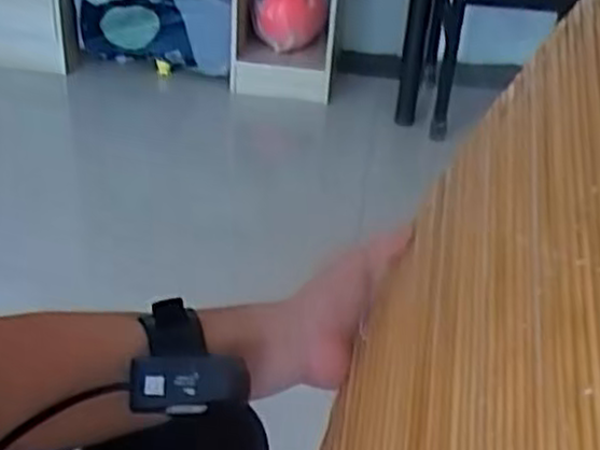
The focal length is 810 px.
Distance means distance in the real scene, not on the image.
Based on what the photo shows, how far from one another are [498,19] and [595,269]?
137.2 centimetres

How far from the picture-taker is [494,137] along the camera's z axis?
0.550m

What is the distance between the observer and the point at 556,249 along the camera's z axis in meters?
0.422

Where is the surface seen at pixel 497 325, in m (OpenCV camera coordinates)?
(0.107, 0.055, 0.438)

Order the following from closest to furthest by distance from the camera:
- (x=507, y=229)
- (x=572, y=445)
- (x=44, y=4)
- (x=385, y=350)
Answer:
(x=572, y=445) < (x=507, y=229) < (x=385, y=350) < (x=44, y=4)

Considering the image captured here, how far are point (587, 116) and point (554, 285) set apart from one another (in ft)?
0.359

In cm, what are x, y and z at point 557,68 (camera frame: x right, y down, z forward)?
(16.5, -10.0, 52.7)

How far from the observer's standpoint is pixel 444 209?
0.564m

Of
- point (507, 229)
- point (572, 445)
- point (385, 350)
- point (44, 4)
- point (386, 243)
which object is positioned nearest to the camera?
point (572, 445)

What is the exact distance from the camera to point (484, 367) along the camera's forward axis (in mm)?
424

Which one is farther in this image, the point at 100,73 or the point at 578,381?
the point at 100,73

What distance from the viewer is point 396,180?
6.188ft

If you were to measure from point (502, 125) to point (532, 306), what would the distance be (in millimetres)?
174

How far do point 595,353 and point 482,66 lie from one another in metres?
1.666

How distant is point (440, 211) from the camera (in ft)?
1.860

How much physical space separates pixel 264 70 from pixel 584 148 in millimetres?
1422

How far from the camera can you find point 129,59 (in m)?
1.899

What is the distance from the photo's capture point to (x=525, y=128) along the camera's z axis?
53.1 centimetres

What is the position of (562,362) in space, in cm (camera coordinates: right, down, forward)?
(12.1, 6.3, 37.1)

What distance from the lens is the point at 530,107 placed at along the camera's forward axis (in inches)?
21.11

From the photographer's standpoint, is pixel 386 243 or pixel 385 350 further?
pixel 386 243

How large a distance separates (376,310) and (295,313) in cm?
6.1

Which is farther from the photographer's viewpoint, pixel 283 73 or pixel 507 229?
pixel 283 73
